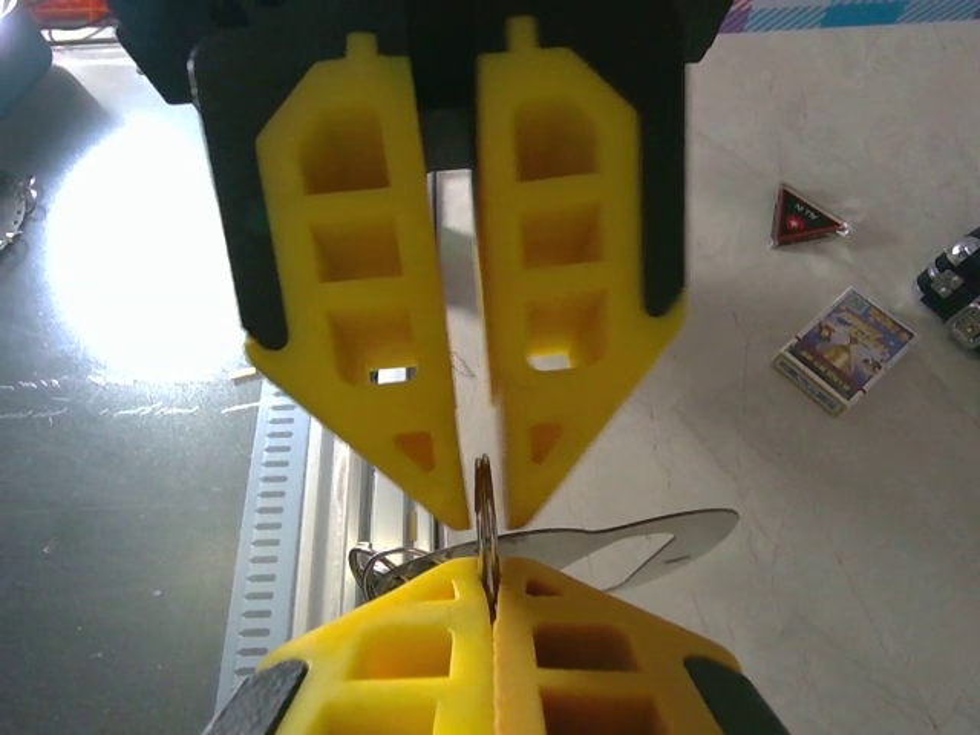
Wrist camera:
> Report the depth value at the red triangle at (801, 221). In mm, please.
500 mm
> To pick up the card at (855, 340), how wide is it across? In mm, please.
58 mm
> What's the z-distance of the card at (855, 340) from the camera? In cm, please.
43.3 cm
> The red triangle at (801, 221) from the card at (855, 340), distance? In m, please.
0.123 m
